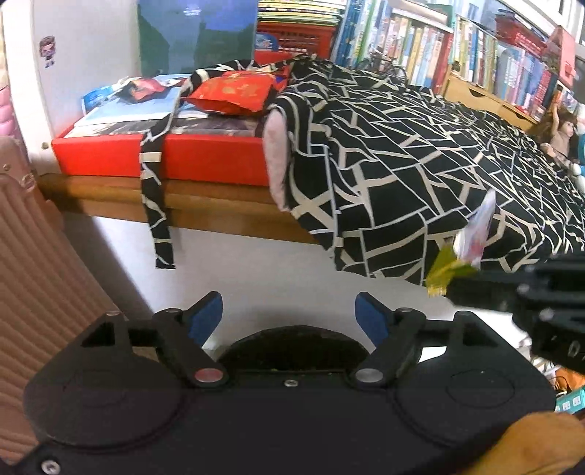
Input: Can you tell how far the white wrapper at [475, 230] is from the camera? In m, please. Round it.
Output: Estimated at 0.13m.
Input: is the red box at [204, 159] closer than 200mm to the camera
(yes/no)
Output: no
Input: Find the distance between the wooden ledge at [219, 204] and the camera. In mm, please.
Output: The camera is 273mm from the wooden ledge at [219, 204].
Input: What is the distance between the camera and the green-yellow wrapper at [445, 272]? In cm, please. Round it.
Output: 14cm or so.
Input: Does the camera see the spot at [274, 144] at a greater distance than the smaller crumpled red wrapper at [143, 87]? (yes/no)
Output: no
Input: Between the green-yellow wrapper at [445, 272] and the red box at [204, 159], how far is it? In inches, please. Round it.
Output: Looks like 9in.
